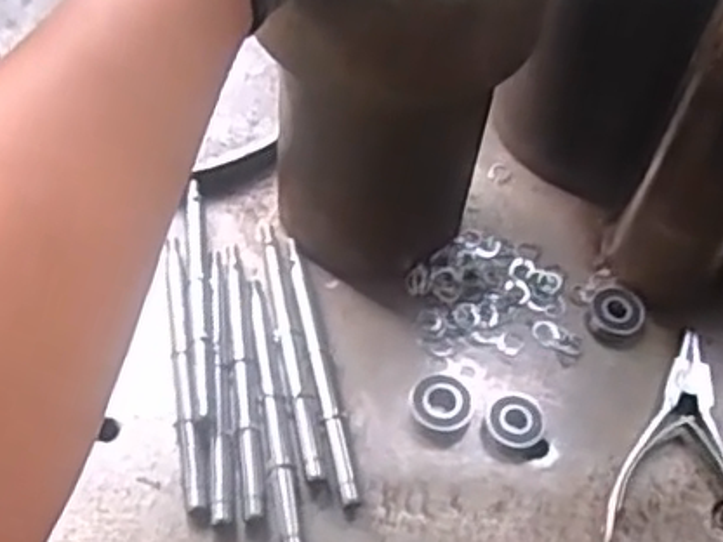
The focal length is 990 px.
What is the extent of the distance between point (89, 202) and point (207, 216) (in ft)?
1.046

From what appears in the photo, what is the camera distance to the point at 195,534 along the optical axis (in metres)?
0.484

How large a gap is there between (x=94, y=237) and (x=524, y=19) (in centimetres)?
24.6

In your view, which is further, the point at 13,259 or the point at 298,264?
the point at 298,264

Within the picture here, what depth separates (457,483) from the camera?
50.7 centimetres

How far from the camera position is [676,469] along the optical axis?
0.521 metres

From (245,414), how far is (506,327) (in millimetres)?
158

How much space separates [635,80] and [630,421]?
0.603 feet

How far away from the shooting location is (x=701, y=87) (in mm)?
479

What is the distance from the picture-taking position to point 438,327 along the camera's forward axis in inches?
22.12

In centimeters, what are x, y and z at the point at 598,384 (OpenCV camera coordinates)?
(13.0, 6.2, 54.6)

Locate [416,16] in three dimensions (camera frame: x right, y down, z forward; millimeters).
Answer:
(23, -105, 408)

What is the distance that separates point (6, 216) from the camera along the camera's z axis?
0.250m

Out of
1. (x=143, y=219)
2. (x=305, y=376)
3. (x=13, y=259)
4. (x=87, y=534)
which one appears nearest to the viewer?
(x=13, y=259)

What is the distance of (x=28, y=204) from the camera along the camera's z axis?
10.04 inches

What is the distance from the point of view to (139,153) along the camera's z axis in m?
0.294

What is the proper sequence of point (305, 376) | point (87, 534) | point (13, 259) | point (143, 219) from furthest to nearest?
point (305, 376)
point (87, 534)
point (143, 219)
point (13, 259)

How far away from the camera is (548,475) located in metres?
0.512

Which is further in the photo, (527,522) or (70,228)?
(527,522)

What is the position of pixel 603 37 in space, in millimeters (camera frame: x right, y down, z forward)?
(130, -126, 535)

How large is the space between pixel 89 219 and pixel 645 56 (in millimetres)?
359

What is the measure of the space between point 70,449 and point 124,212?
0.228ft

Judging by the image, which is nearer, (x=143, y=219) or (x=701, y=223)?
(x=143, y=219)
